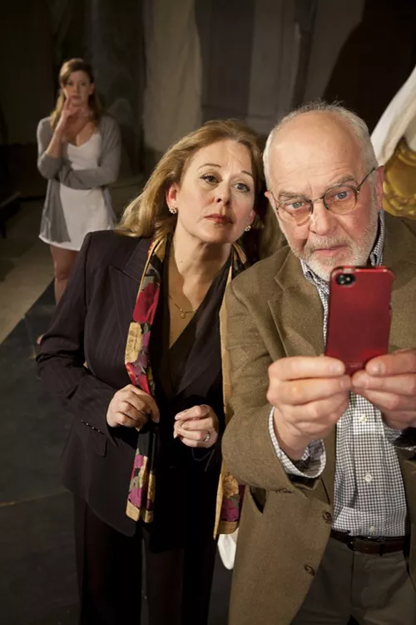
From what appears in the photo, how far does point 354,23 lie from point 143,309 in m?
3.96

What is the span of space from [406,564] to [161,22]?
23.1 ft

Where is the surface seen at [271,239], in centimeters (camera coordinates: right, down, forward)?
(17, -19, 170)

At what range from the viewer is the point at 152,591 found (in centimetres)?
189

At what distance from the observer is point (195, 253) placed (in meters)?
1.68

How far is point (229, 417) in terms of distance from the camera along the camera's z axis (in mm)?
1517

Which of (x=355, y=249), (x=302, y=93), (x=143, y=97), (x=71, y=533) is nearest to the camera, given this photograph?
(x=355, y=249)

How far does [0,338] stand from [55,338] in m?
2.78

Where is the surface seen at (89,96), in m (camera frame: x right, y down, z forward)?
(-0.71, -1.30, 3.85)

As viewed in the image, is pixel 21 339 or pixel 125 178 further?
pixel 125 178

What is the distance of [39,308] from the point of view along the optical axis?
4.91 metres

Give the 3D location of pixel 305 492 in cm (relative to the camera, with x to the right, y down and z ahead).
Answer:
(18, 34, 119)

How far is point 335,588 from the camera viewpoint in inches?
56.5

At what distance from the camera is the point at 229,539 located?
2.34 meters

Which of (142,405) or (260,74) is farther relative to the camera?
(260,74)

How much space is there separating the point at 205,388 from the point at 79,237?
264 cm

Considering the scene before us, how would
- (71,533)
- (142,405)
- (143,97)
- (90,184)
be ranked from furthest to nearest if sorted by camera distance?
(143,97)
(90,184)
(71,533)
(142,405)

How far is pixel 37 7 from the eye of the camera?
7887 millimetres

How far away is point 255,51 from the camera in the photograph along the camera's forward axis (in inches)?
223

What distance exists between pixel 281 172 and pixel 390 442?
21.2 inches

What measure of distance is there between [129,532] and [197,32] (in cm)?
575

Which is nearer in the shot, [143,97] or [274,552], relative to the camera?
[274,552]

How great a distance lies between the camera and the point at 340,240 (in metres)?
1.17
